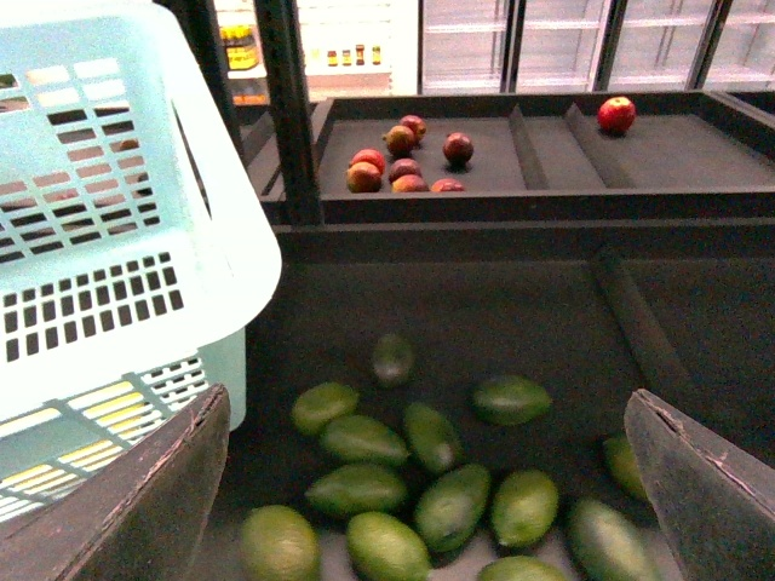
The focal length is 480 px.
Input: Sideways move to line up with the black post @ x=273, y=45, please. Answer in inches. No need to be exact.
Output: Left: 4 inches
Input: Tell me whether the basket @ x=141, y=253 sits left of the fingers. (Y/N)
Output: Y
Input: From the camera, how far is the basket, in inches? No need to be exact.
Output: 17 inches
Input: i need the depth for the black post @ x=273, y=45
Answer in inches. No need to be exact.
Output: 16 inches
Input: In the hand cam, gripper up or down to aim squarely at the black post @ x=273, y=45?
Output: Up
